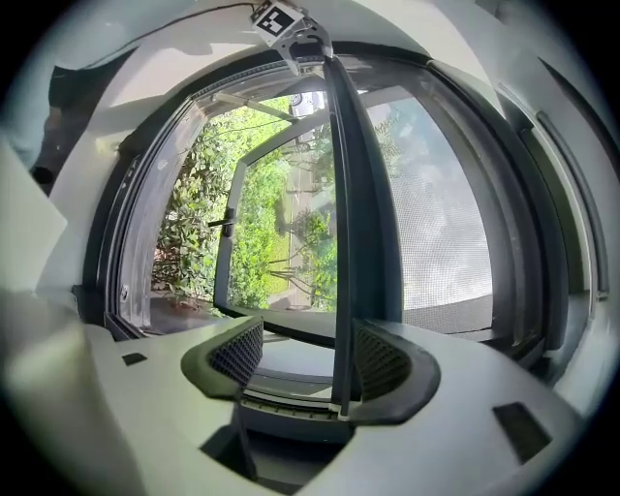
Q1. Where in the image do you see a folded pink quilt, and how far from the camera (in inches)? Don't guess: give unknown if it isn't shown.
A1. unknown

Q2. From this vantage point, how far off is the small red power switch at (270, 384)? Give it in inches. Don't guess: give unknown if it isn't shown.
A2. unknown

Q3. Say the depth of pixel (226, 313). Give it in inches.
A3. 16.3 inches

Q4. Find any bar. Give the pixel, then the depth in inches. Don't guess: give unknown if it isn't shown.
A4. (354, 194), 4.1 inches

